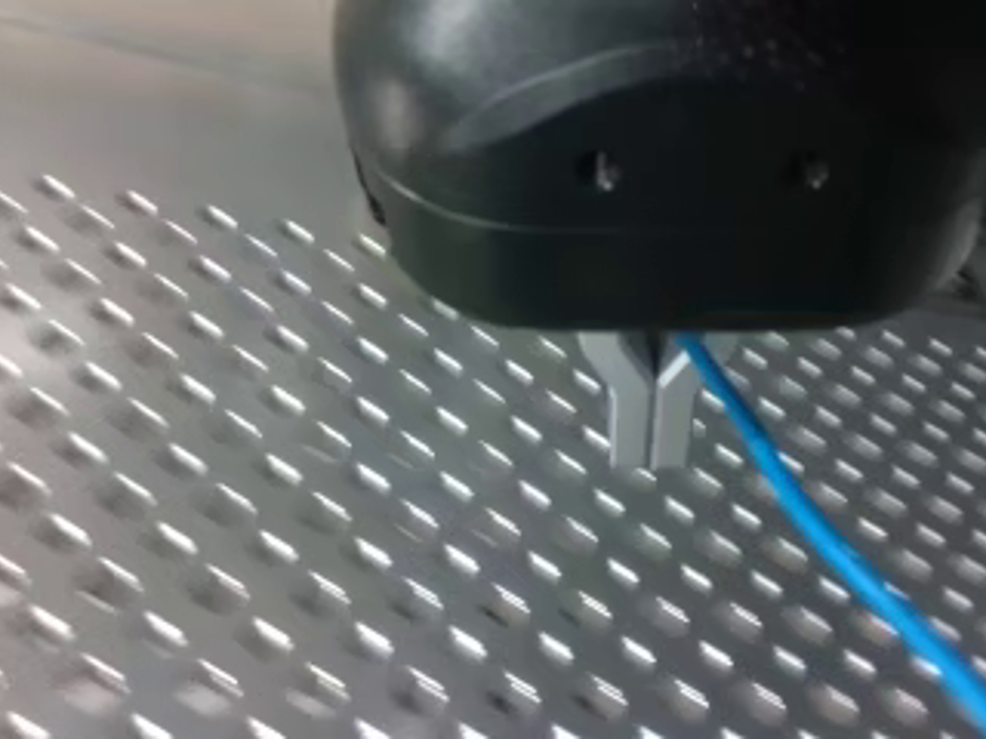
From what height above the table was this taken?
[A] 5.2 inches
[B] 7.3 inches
[B]
